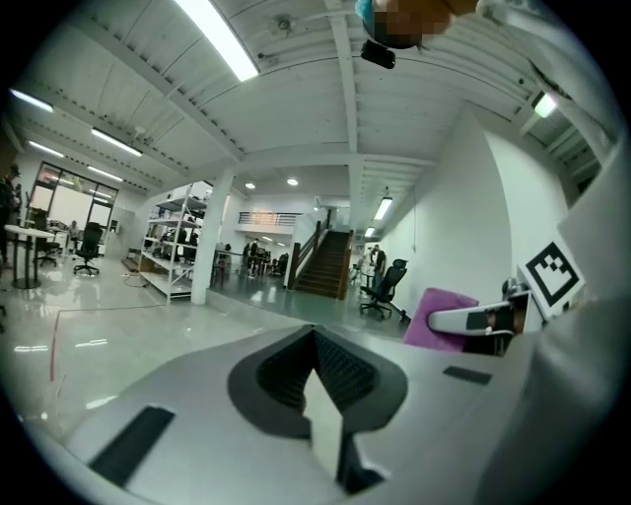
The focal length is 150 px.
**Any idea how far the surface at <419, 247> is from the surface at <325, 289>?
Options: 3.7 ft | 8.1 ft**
8.1 ft

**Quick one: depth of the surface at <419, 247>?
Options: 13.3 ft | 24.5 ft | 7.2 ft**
7.2 ft

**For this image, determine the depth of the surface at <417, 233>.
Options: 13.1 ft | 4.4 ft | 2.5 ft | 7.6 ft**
7.6 ft

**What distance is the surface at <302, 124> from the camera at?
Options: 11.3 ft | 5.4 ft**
5.4 ft

